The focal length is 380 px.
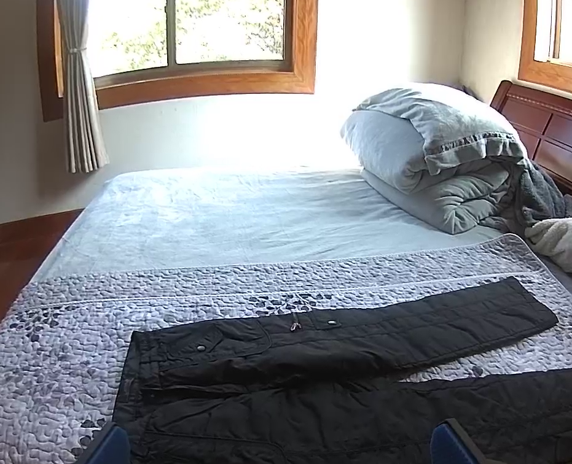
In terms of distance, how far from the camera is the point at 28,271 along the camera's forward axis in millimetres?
1884

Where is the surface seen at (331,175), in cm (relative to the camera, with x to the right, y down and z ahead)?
(20.7, -26.3, 172.3)

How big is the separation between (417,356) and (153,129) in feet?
6.693

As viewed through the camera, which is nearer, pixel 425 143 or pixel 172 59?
pixel 425 143

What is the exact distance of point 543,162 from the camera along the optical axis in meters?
1.479

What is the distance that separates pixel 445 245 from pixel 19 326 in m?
1.209

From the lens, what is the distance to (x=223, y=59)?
2184mm

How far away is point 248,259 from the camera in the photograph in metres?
1.038

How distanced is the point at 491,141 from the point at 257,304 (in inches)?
39.14

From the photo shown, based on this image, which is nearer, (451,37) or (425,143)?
(425,143)

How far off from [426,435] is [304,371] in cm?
22.7

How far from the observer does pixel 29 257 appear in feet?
6.688

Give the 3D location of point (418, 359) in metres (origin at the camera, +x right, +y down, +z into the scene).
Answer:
(0.245, 0.225, 0.633)

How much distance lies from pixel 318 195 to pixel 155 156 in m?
1.226

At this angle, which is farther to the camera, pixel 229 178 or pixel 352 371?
pixel 229 178

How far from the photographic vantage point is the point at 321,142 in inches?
93.57

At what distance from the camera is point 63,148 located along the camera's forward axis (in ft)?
6.802

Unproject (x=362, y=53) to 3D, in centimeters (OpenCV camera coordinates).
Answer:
(47.9, -116.4, 219.3)

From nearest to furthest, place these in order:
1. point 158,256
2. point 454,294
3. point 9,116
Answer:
point 454,294
point 158,256
point 9,116

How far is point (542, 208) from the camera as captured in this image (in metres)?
1.124

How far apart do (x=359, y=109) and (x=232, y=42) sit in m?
1.006

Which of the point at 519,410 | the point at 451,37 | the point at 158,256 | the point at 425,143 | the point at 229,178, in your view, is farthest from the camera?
the point at 451,37

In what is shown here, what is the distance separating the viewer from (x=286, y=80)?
2.189 m
